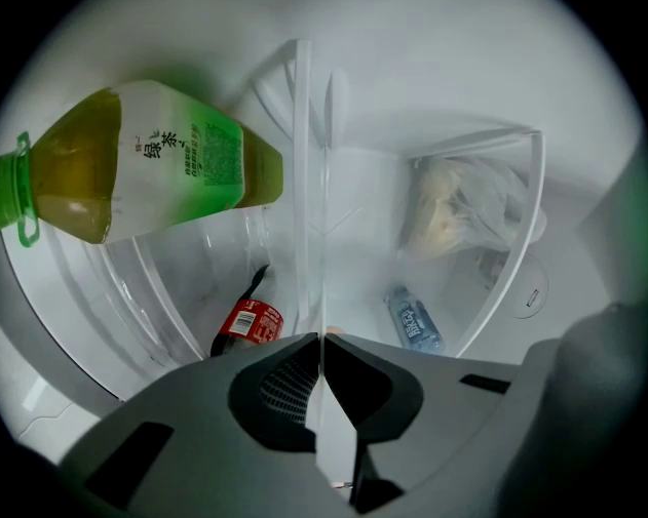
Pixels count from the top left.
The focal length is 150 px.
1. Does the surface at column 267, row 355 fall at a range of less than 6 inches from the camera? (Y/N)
Y
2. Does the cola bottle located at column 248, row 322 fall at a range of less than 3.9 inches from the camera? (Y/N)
N
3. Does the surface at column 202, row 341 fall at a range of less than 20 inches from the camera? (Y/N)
Y
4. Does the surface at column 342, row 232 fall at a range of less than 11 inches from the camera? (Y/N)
N
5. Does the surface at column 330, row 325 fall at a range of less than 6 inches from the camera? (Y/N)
N
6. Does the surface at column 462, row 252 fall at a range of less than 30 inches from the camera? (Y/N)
Y
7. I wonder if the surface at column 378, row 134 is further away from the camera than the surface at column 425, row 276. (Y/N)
N
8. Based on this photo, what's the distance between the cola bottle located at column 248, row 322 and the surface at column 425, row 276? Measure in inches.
18.3 inches
